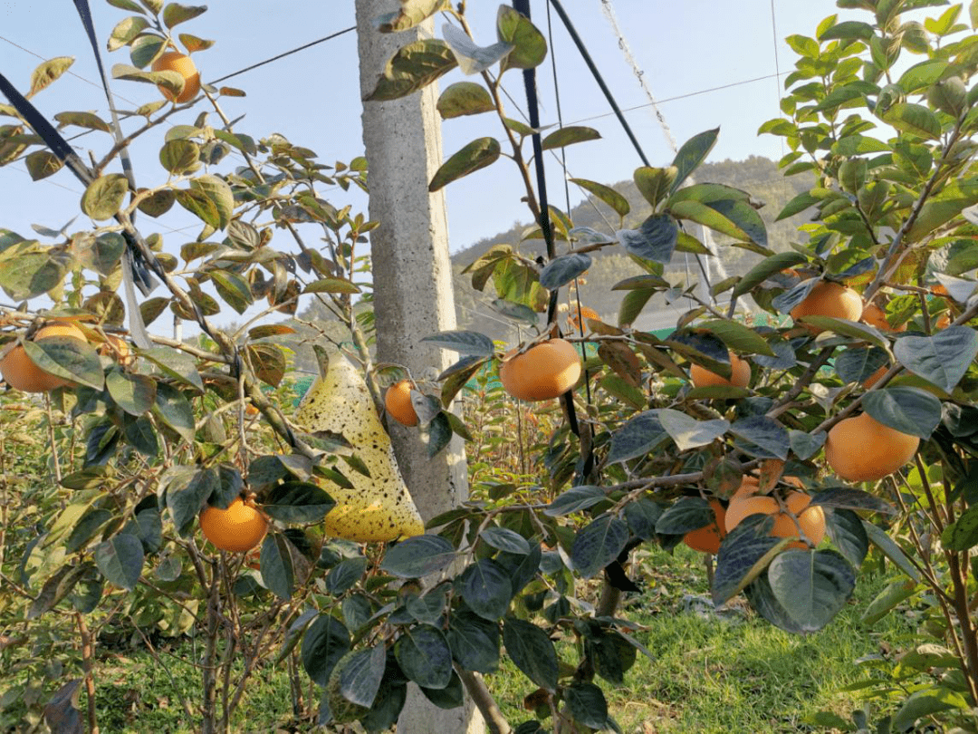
Question: Please give distance of the yellow sticky trap @ (376, 452) from the green leaf @ (724, 218).
Answer: 498 mm

Question: Depth of the green leaf @ (724, 218) from the viewer?
Answer: 847 mm

Question: How far away does the spot at pixel (841, 304) sit from the point where this was shot?
Answer: 896 mm

Question: How much larger is the depth of the spot at pixel (424, 228) than that of the spot at pixel (306, 550)?
Answer: 260 mm

Question: Tell me how far into the scene the yellow sticky trap @ (376, 452) sits, measured from the camera.
Answer: 1132 mm

Question: Has the ripe persimmon @ (781, 516) got more than 1800 mm of space between it and the camera?
Answer: no

Question: Can you estimate how far the spot at pixel (841, 304) is from the ripe persimmon @ (781, 516)?
Answer: 236 mm

Question: How far is the spot at pixel (407, 140) from where the picture was taken?
Answer: 1214 mm

